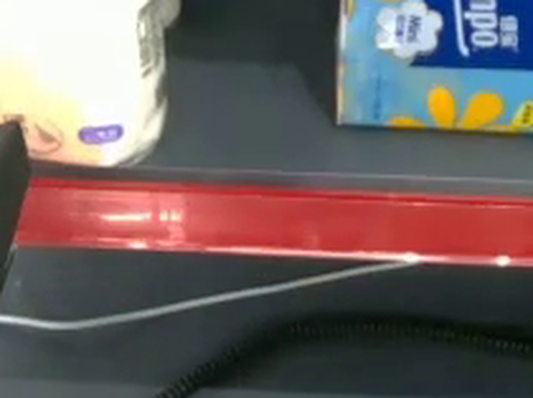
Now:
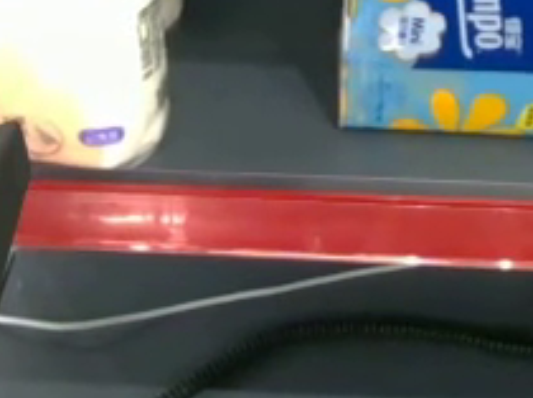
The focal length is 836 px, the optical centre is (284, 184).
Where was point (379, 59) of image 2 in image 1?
[376, 57]
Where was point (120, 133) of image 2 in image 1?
[119, 131]
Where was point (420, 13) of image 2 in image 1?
[416, 11]
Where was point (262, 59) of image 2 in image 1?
[260, 58]
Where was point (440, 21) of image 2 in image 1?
[436, 19]
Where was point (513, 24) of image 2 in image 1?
[509, 21]
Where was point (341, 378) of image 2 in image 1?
[339, 376]
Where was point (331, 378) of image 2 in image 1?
[329, 376]
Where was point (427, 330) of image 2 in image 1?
[425, 328]
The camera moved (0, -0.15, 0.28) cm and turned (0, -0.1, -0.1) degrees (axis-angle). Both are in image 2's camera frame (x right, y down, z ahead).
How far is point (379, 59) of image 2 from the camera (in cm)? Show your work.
Match in image 1: (376, 57)
Lens distortion: small
Without the rotation = (376, 57) rotated by (0, 0.1, 0.1) degrees = (378, 57)
Shift in y = 57 - 59 = -2 px, too small to triangulate
Estimated depth: about 44.4 cm
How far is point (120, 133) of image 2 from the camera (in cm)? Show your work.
Match in image 1: (119, 131)
Lens distortion: small
Without the rotation = (119, 131) rotated by (0, 0.1, 0.1) degrees = (121, 131)
Shift in y = 131 - 133 = -2 px, too small to triangulate
Estimated depth: about 45.1 cm
